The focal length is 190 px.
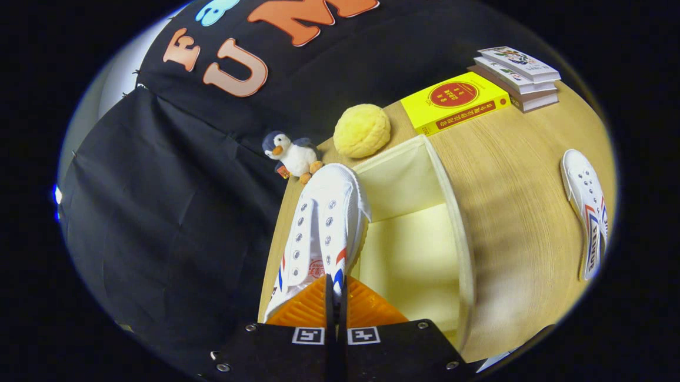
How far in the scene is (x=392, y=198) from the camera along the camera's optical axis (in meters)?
0.288

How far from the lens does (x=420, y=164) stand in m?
0.212

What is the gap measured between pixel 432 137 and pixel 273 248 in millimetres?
624

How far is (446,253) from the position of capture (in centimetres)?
24.6

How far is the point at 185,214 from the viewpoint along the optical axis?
69.8 cm

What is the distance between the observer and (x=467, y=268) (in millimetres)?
99

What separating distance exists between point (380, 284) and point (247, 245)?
2.790 ft

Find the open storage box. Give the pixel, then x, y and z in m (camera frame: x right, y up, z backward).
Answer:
(456,231), at (0.085, -0.033, -0.120)

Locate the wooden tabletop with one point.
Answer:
[517,201]

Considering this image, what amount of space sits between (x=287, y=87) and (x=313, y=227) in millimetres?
786

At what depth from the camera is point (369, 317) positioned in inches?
3.15

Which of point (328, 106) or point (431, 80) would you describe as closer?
point (431, 80)

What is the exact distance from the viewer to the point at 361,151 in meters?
0.480

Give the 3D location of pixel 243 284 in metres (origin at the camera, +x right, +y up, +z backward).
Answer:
(-0.481, -0.535, -0.773)

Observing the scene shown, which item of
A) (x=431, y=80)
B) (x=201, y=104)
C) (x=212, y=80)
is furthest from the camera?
(x=201, y=104)

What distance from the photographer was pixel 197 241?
69.7 cm

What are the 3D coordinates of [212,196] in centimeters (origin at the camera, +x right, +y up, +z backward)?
(-66.5, -2.7, -85.0)

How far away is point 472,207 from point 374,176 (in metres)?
0.178

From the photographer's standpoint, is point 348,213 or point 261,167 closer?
point 348,213
